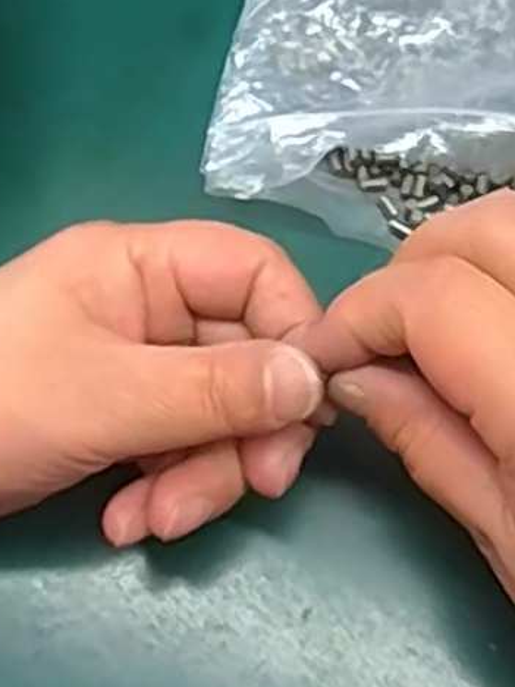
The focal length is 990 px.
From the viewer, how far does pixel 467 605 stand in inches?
10.44

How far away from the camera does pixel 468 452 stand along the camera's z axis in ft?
0.694

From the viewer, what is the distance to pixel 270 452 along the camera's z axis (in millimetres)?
236

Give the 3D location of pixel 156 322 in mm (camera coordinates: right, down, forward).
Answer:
(-24, -6, 241)

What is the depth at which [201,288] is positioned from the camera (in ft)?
0.787

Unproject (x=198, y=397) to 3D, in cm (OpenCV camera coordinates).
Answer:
(-1.2, 1.1, 22.1)

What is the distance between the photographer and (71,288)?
23.1 centimetres

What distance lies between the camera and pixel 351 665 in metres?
0.261

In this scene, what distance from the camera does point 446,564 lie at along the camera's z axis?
10.61 inches

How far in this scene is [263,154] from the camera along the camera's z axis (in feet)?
0.934

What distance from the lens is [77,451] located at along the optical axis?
0.724 feet

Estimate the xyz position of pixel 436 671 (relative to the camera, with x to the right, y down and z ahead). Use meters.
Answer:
(0.046, 0.081, 0.259)
